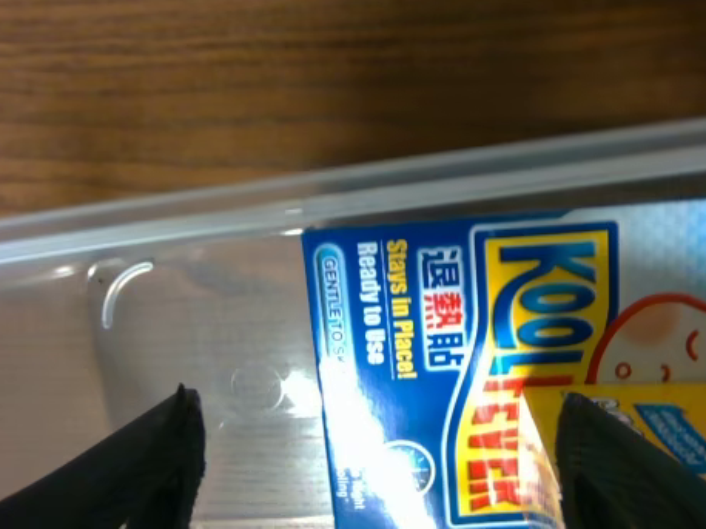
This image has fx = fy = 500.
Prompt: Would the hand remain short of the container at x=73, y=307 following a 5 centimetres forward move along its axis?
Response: yes

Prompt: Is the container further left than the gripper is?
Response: yes

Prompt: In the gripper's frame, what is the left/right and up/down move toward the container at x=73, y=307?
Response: left 12.1 centimetres, down 3.1 centimetres

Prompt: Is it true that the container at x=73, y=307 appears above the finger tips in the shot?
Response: yes

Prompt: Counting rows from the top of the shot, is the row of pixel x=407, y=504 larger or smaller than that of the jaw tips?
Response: larger

